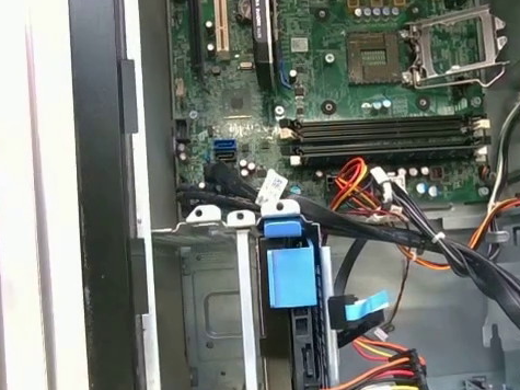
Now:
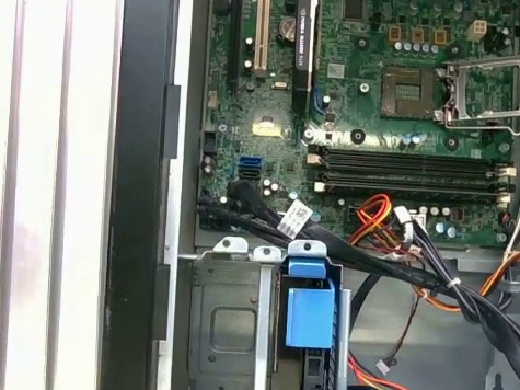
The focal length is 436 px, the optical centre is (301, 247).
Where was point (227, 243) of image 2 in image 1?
[199, 213]
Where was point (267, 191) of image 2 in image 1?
[244, 171]
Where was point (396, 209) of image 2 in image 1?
[373, 171]
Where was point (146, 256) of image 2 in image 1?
[119, 232]
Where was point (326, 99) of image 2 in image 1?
[293, 73]
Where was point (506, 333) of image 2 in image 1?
[495, 280]
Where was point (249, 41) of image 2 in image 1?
[208, 24]
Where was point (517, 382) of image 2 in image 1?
[513, 328]
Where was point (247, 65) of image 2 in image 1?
[210, 48]
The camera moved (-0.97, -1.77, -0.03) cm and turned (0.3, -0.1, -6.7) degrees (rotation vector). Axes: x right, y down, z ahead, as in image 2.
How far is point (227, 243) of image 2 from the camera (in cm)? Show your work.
In image 1: (199, 213)
Lens distortion: small
Without the rotation = (199, 213) rotated by (-0.3, 0.1, 6.7) degrees = (204, 204)
Shift in y = 204 − 243 = -39 px
Pixels from centre = 204 − 247 = -43 px
Depth = (focal length × move down − pixels from centre × move ahead) / shift = (436 × (-1.77) − (-43) × (-0.03)) / (-39) = (-771.72 − 1.29) / (-39) = -773.01 / (-39) = 19.8 cm
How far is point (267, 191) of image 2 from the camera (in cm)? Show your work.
In image 1: (244, 171)
Lens distortion: small
Without the rotation = (244, 171) rotated by (-0.3, 0.1, 6.7) degrees = (254, 167)
Shift in y = 167 − 191 = -24 px
Pixels from centre = 167 − 247 = -80 px
Depth = (focal length × move down − pixels from centre × move ahead) / shift = (436 × (-1.77) − (-80) × (-0.03)) / (-24) = (-771.72 − 2.4) / (-24) = -774.12 / (-24) = 32.3 cm
